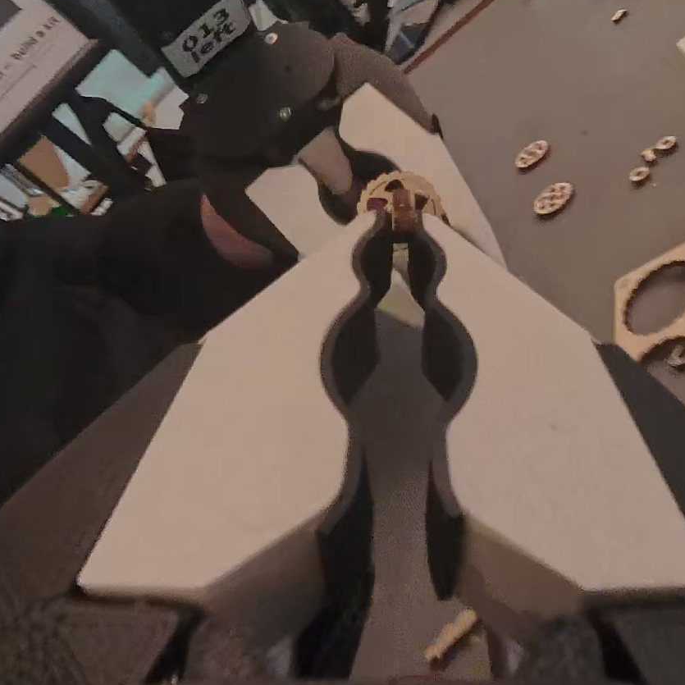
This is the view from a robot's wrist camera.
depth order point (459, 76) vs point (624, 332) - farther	Point (459, 76)
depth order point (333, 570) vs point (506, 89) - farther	Point (506, 89)
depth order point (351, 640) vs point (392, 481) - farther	Point (392, 481)
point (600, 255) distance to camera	27.1 centimeters
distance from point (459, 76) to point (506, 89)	10.6 centimeters
